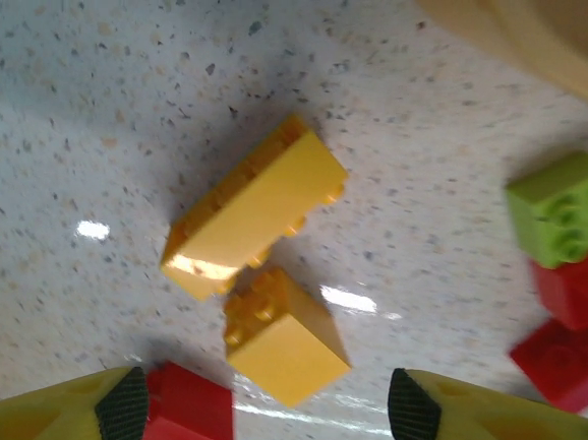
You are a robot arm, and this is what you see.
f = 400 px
If a scanner bar swept this photo starting at its right side, which would it pass over later, the square yellow brick seen at <285, 337> or the red brick seen at <186, 422>?
the red brick
Seen from the camera, in which direction would pushing the red brick seen at <186, 422> sideways never bring it nearer to the square yellow brick seen at <285, 337>: left or right?
left
